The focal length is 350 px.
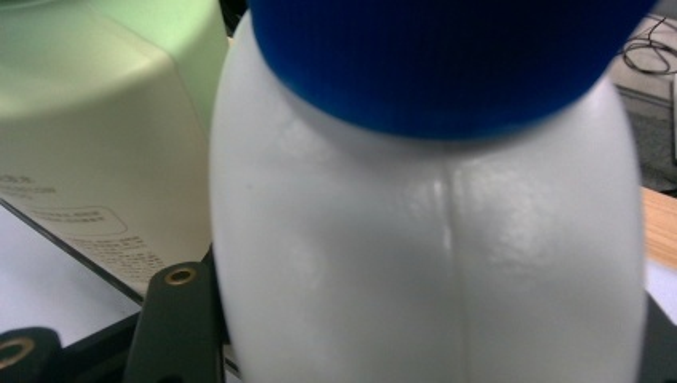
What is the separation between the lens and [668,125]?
1.230 metres

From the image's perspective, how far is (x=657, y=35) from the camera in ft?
4.985

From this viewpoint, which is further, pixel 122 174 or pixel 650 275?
pixel 650 275

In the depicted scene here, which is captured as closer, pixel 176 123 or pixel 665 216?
pixel 176 123

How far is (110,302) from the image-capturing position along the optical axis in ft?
0.738

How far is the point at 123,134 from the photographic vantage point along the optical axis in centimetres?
8.4

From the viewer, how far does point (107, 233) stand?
0.341ft

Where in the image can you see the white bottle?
[431,240]

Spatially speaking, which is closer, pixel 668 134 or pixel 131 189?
pixel 131 189

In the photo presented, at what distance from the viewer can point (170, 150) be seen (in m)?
0.094

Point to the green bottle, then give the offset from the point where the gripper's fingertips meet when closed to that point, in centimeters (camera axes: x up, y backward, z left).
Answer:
(102,120), offset (2.3, 3.3, 6.3)

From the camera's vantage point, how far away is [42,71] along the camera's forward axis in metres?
0.073

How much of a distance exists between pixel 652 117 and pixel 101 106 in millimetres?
1691

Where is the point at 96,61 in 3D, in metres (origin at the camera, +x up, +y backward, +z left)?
(0.029, -0.077, 0.054)

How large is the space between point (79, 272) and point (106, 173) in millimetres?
199

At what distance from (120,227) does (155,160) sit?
0.027 meters

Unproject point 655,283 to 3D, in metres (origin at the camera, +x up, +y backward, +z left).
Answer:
(-0.064, -0.240, -0.221)

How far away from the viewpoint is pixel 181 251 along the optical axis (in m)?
0.100
